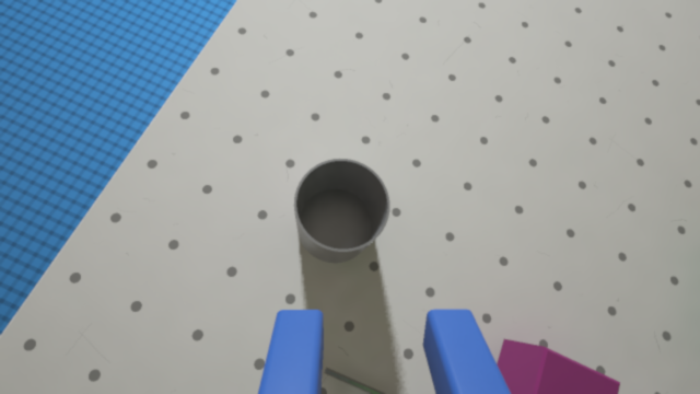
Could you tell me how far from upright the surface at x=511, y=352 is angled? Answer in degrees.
0 deg
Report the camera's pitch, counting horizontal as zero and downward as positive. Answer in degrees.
73 deg
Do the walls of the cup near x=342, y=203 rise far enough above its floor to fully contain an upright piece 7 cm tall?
no
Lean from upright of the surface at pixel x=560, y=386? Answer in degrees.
90 deg
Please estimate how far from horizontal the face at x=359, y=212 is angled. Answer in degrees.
0 deg
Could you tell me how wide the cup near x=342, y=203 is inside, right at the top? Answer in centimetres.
4 cm
